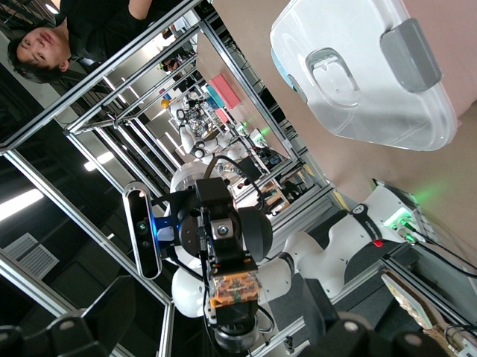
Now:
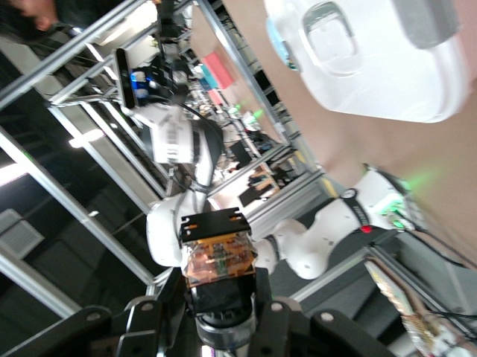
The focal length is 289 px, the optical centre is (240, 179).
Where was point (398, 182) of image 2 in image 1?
[406, 196]
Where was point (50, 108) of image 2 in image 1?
[68, 135]
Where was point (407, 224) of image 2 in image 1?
[418, 237]
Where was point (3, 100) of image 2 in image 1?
[26, 132]
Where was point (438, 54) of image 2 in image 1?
[426, 97]
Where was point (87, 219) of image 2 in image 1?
[104, 241]
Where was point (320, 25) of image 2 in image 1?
[321, 65]
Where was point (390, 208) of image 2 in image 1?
[400, 222]
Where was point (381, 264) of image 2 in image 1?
[397, 277]
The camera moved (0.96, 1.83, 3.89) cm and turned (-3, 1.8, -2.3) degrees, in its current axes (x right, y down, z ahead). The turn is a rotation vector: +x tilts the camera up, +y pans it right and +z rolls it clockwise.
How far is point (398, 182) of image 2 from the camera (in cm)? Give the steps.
In image 1: (406, 196)
Lens distortion: small
Without the rotation = (406, 196) rotated by (3, -1.8, 2.3) degrees = (393, 187)
Disparity in x = 393 - 398 = -5 px, too small to triangulate
Depth ~ 83.1 cm
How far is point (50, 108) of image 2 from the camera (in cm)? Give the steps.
In image 1: (68, 135)
Lens distortion: small
Without the rotation = (68, 135) rotated by (3, -1.8, 2.3) degrees = (56, 111)
Disparity in x = 56 - 50 = 6 px, too small to triangulate
Depth ~ 189.3 cm
